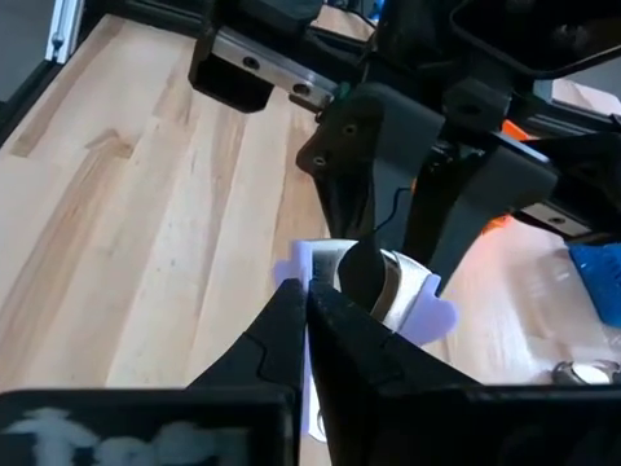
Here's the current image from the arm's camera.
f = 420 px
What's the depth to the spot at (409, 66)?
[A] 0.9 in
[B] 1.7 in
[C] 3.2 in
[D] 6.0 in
[D] 6.0 in
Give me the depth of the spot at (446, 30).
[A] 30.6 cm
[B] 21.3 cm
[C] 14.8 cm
[C] 14.8 cm
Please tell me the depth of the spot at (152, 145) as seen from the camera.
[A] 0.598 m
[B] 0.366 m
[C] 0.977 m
[B] 0.366 m
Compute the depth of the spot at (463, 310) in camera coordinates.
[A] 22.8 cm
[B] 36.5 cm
[B] 36.5 cm
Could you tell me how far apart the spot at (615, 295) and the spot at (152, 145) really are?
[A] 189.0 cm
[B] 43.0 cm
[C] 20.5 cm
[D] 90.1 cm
[B] 43.0 cm
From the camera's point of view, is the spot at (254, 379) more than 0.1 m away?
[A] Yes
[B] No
[B] No
